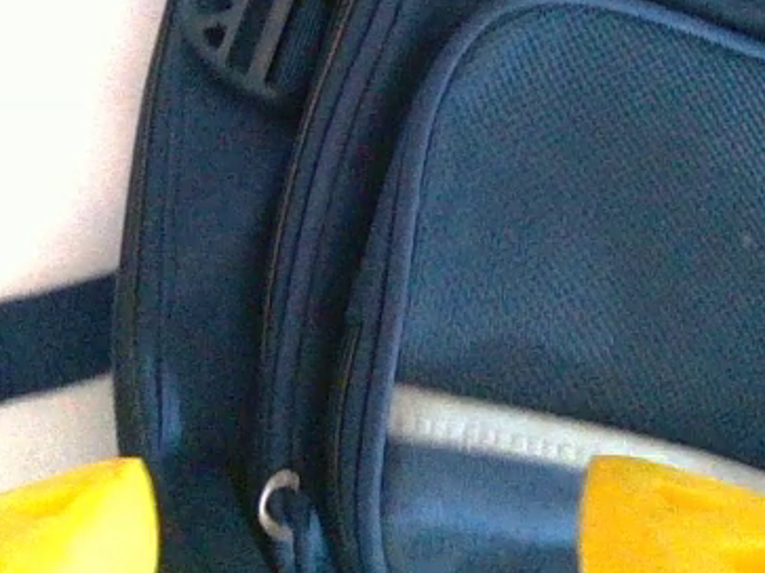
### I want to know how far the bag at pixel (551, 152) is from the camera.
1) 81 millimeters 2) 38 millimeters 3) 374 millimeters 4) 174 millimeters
4

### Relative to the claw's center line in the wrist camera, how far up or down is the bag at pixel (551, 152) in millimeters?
4 millimeters up

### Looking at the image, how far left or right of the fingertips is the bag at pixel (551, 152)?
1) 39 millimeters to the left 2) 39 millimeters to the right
2

